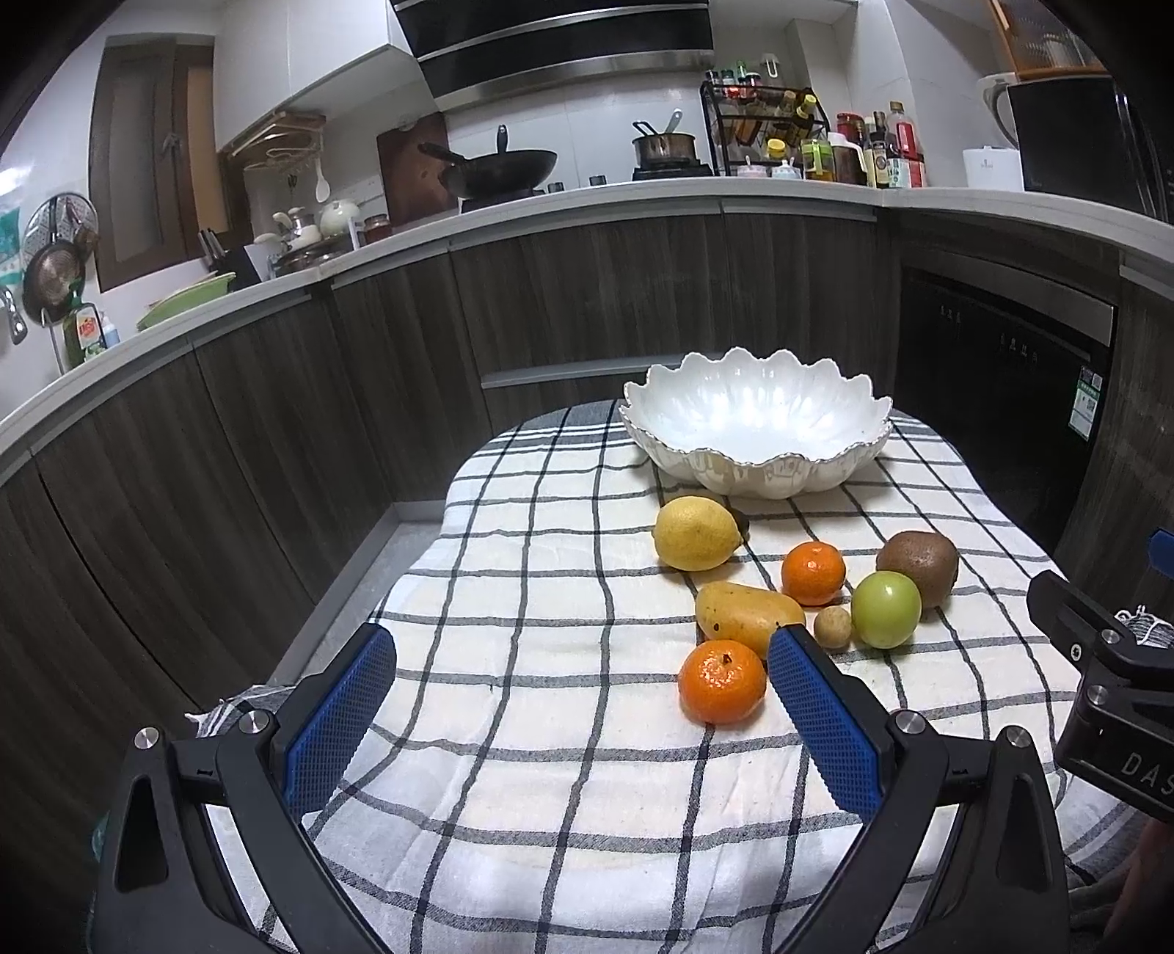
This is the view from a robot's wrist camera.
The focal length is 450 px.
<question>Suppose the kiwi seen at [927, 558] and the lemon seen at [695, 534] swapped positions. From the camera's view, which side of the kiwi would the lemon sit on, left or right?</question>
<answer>right</answer>
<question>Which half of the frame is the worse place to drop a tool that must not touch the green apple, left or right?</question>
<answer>right</answer>
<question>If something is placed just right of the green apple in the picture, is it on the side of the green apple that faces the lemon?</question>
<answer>no</answer>
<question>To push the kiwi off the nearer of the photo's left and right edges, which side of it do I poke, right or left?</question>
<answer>left</answer>
